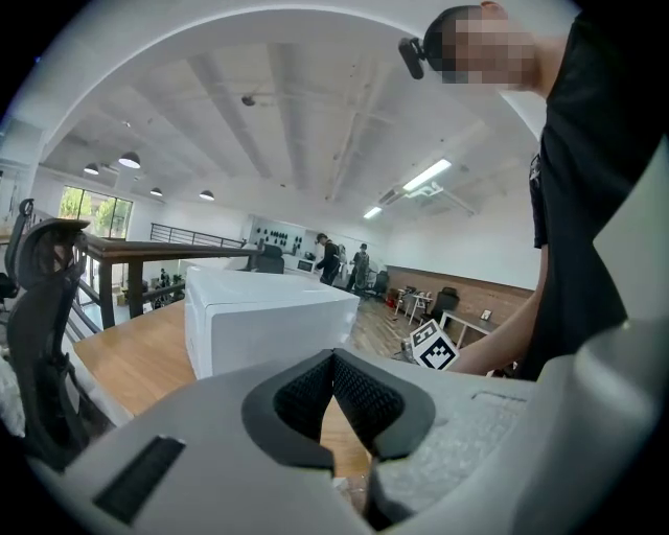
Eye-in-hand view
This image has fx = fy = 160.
Please report the distance between the lens and the surface at (374, 238).
a. 23.68m
b. 11.57m
c. 5.65m
d. 2.76m

c.

I need the actual distance from the surface at (356, 152) to the surface at (222, 278), not the on-screen one.
a. 3.77m
b. 5.72m
c. 2.49m

a.

So how far away from us is the surface at (399, 282) in this picture?
a. 5.01m
b. 0.54m
c. 1.14m
d. 2.39m

a.

